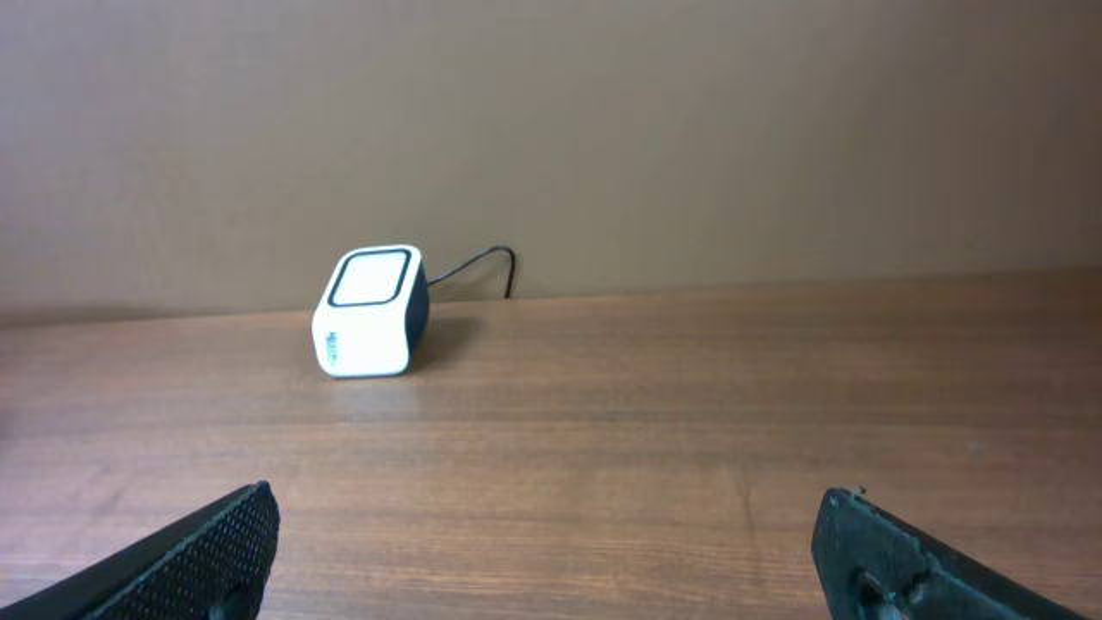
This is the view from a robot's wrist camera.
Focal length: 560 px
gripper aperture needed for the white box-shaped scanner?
~10.4 centimeters
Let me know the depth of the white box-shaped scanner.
~50.4 centimeters
